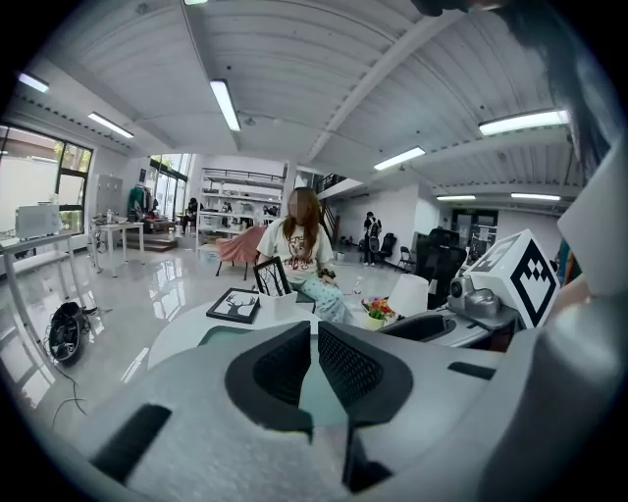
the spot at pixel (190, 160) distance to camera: 12 ft
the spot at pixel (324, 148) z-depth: 10 ft
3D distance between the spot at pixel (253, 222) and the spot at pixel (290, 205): 9 ft
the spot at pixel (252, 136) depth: 9 ft
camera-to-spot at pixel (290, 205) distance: 3 ft
